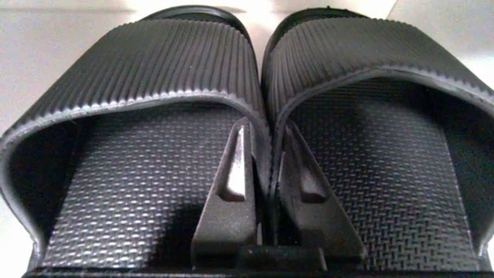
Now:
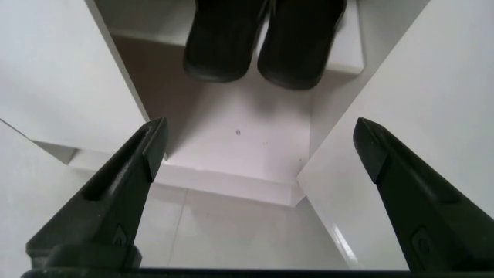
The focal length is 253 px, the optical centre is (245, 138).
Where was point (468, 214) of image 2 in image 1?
on the gripper
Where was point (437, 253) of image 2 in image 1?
on the gripper
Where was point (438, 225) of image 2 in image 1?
on the gripper
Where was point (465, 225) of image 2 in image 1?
on the gripper
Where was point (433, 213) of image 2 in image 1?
on the gripper
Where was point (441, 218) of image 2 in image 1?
on the gripper
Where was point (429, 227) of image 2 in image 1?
on the gripper
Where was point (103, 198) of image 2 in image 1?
on the gripper
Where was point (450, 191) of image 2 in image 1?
on the gripper
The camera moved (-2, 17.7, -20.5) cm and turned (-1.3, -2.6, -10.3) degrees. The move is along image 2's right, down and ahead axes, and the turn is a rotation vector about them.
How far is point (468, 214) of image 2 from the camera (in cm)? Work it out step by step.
Match in image 1: it moves with the camera, so can't triangulate
Estimated depth ≈ 7.3 cm
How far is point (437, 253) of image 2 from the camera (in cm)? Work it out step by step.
Match in image 1: it moves with the camera, so can't triangulate
Estimated depth ≈ 7.5 cm
